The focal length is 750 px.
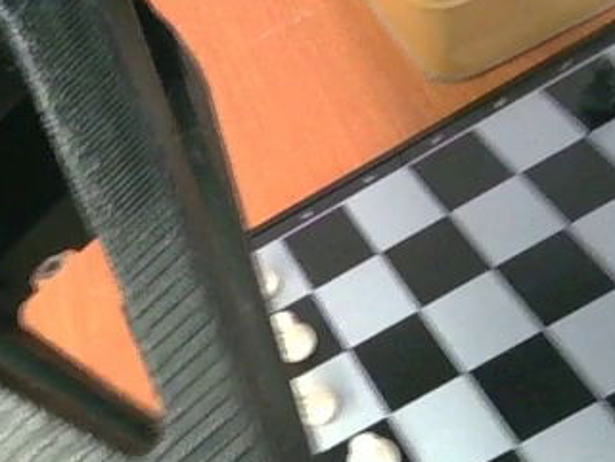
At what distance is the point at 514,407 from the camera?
26.8 centimetres

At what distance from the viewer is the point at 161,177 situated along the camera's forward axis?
2.97 inches

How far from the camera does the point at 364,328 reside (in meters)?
0.298

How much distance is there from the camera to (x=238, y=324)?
0.259 feet

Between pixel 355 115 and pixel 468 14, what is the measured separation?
0.226 feet

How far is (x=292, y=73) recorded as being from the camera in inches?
16.10

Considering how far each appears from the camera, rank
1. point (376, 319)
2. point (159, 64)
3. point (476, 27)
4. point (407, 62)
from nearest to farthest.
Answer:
point (159, 64) → point (376, 319) → point (476, 27) → point (407, 62)

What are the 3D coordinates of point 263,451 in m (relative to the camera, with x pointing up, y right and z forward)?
(-0.022, -0.004, 0.074)

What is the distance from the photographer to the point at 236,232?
9.2 cm

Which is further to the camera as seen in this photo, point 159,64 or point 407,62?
point 407,62

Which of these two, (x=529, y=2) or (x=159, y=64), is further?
(x=529, y=2)

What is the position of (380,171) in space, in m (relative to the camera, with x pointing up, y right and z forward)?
(0.026, 0.031, 0.341)

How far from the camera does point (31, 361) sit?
0.306 feet

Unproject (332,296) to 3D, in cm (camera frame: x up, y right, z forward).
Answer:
(-2.7, 1.0, 31.0)

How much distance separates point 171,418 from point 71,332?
0.972 ft

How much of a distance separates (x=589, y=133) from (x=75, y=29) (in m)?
0.284

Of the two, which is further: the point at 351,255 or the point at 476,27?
the point at 476,27

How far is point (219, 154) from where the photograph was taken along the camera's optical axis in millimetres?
105

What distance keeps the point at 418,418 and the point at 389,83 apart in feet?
0.593

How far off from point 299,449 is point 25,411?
2.9cm

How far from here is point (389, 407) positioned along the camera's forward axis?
27.8 cm

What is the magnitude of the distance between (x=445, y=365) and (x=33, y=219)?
20.2cm

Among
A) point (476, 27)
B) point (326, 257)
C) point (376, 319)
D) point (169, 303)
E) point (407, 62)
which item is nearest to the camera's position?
point (169, 303)
